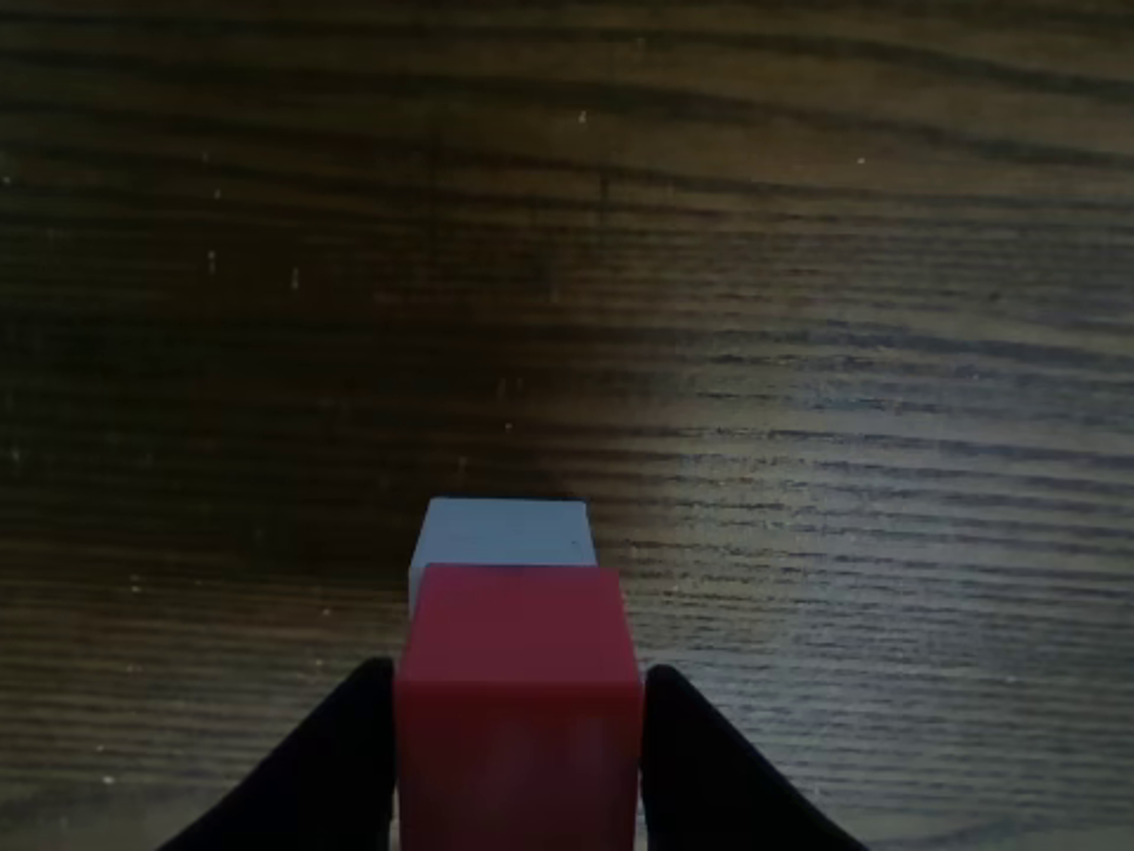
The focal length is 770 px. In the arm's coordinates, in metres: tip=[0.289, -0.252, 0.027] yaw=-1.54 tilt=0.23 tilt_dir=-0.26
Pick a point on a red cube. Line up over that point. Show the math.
Red cube: pixel (520, 738)
Going straight down, the gripper lands at: (509, 711)
Gap right in the picture ~ 0.001 m
Gap up in the picture ~ 0.009 m (as if seen from straight overhead; perspective puts the point's pixel below the landing spot)
Picture right, in the arm's axes = (cos(yaw), sin(yaw)) = (cos(-1.54), sin(-1.54)) = (0.031, -1.000)
Picture up, in the arm's axes = (-sin(yaw), cos(yaw)) = (1.000, 0.031)
Move = gap right * picture right + gap up * picture up = 0.001 * (0.031, -1.000) + 0.009 * (1.000, 0.031) = (0.009, -0.001) m
New position = tip + move = (0.289, -0.252) + (0.009, -0.001) = (0.298, -0.253) m
Length of the move = sqrt(0.009**2 + (-0.001)**2) = 0.009 m
Lined up to begin with (within 0.02 m)? 0.009 < 0.02, so yes
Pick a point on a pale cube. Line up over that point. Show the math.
Pale cube: pixel (506, 533)
Going straight down, the gripper lands at: (509, 711)
Gap right in the picture ~ -0.001 m
Gap up in the picture ~ 0.015 m
Picture right, in the arm's axes = (cos(yaw), sin(yaw)) = (cos(-1.54), sin(-1.54)) = (0.031, -1.000)
Picture up, in the arm's axes = (-sin(yaw), cos(yaw)) = (1.000, 0.031)
Move = gap right * picture right + gap up * picture up = -0.001 * (0.031, -1.000) + 0.015 * (1.000, 0.031) = (0.015, 0.001) m
New position = tip + move = (0.289, -0.252) + (0.015, 0.001) = (0.304, -0.251) m
Length of the move = sqrt(0.015**2 + 0.001**2) = 0.015 m
Lined up to begin with (within 0.02 m)? 0.015 < 0.02, so yes
